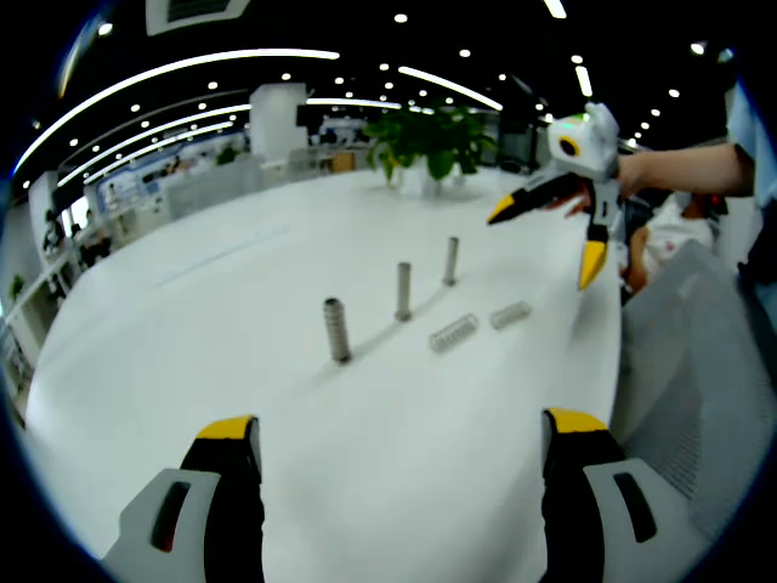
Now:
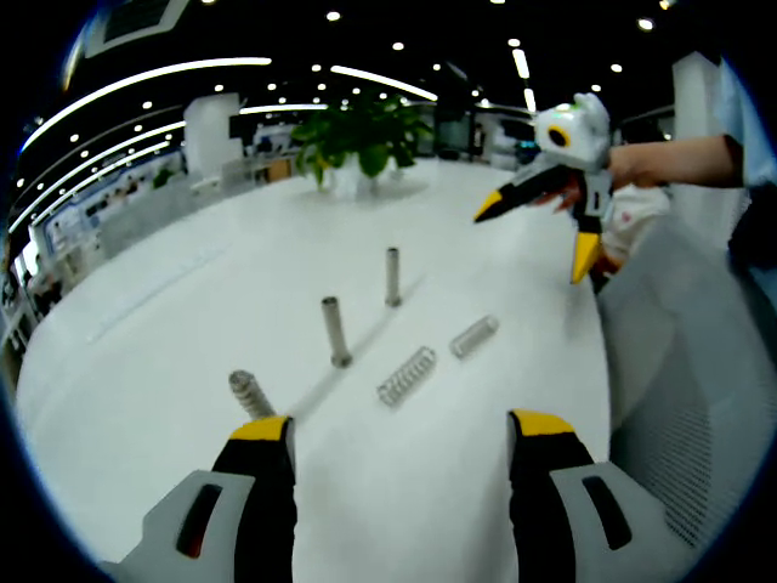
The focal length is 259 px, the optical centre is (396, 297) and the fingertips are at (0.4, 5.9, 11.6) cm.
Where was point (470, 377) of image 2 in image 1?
[503, 343]
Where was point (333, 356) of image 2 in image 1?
[396, 312]
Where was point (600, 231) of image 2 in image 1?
[606, 240]
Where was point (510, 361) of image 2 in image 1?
[538, 341]
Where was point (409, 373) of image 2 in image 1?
[456, 331]
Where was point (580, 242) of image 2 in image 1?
[588, 249]
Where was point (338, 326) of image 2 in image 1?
[408, 285]
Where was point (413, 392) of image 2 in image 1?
[457, 346]
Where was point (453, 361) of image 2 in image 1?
[491, 330]
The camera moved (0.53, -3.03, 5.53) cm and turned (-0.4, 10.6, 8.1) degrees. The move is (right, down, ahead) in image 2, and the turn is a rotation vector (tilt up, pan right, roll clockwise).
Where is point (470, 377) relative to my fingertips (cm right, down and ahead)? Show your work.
Match in image 1: (503, 343)
Lens distortion: small
With the camera's turn undone = (503, 343) rotated by (0.4, -10.6, -8.1) degrees = (455, 327)
Shift in y = 327 - 377 = -50 px
Pixels from centre = 327 - 297 = 30 px
Depth = (focal length * move down - pixels from centre * move ahead) / shift = (259 * (-3.03) - 30 * 5.53) / (-50) = (-784.77 - 165.9) / (-50) = -950.67 / (-50) = 19.0 cm
Right of the camera ≈ 5.8 cm
Down from the camera ≈ 6.2 cm
Offset = (right, down, depth) - fingertips = (5.8, 6.2, 19.0) - (0.4, 5.9, 11.6) = (5.4, 0.3, 7.4) cm
Between the fingers? no
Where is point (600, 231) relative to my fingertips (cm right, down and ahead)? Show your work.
Match in image 1: (606, 240)
Lens distortion: too large to triangulate
Estimated depth ≈ 17.7 cm
Right of the camera ≈ 18.8 cm
Down from the camera ≈ -6.1 cm
Offset = (right, down, depth) - fingertips = (18.8, -6.1, 17.7) - (0.4, 5.9, 11.6) = (18.4, -12.0, 6.1) cm
Between the fingers? no
